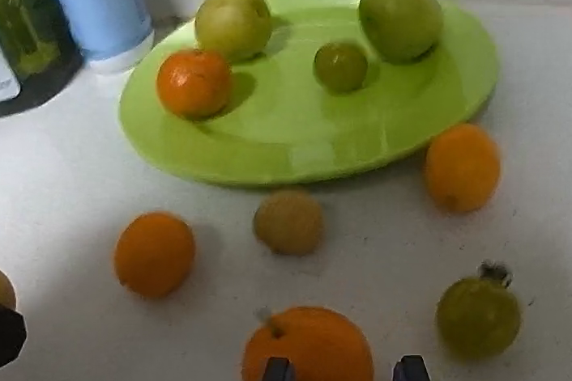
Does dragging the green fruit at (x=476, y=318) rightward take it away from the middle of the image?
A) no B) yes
B
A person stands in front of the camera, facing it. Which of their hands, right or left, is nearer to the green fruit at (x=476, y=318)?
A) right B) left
B
